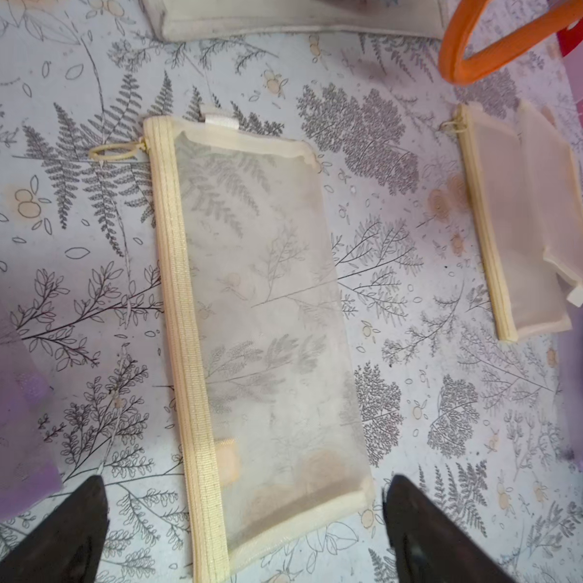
Q: Between the orange handle near 462,71 and the cream pouch near 274,448, which has the larger pixel column number, counting from the image's left edge: the orange handle near 462,71 or the cream pouch near 274,448?
A: The orange handle
Q: To nudge the orange handle near 462,71 with the gripper, which way should the gripper head, right or left, from the camera's view?
A: Right
